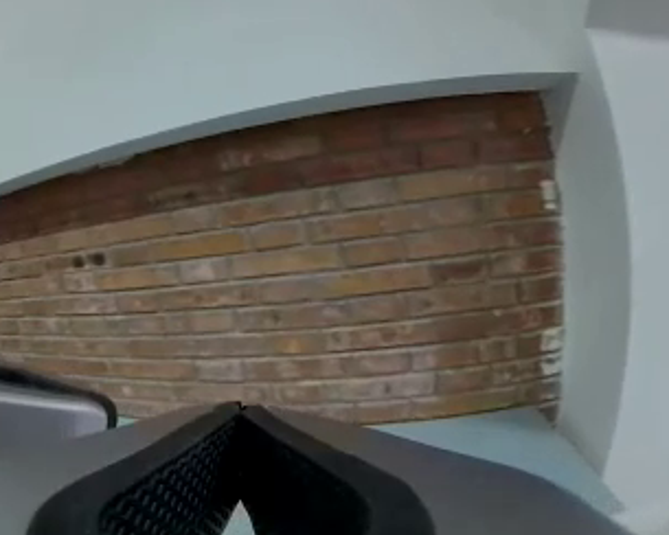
In camera coordinates, the point at (222, 321) has a depth of 71.5 centimetres.
Between the point at (49, 351) and the point at (18, 297), the distance is 20.1 centimetres.
In the real scene, the point at (80, 62) and the point at (224, 395) are separated by 84.0 centimetres, point to point.
In camera coordinates, the point at (229, 365) has a depth of 73.0 centimetres.
The straight-line distance between the point at (229, 365) and the point at (222, 321) is 10.8 centimetres.
Of the point at (80, 62) and the point at (143, 308), the one sitting further away is the point at (143, 308).
